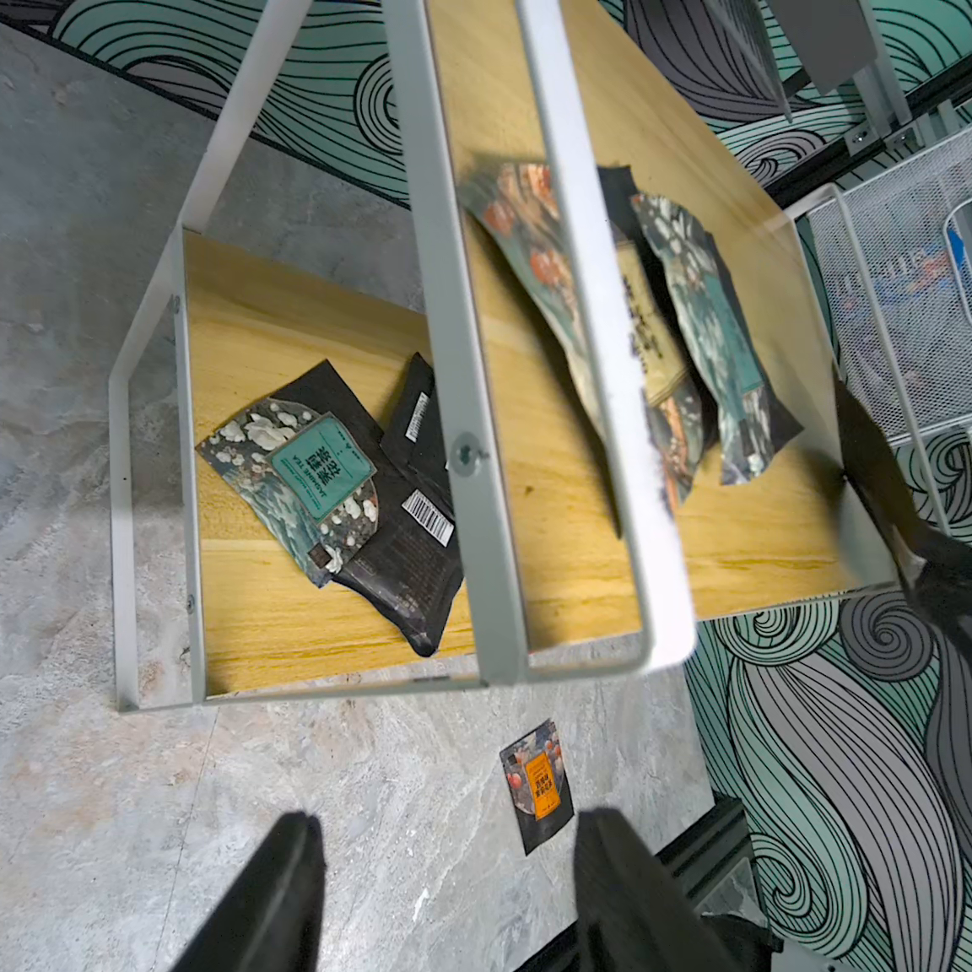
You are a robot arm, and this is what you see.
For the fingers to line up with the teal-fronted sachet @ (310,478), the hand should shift 65 mm to the left.
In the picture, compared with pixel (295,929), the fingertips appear higher.
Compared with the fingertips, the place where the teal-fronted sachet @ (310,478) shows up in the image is higher.
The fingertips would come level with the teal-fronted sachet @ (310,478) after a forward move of 181 mm.
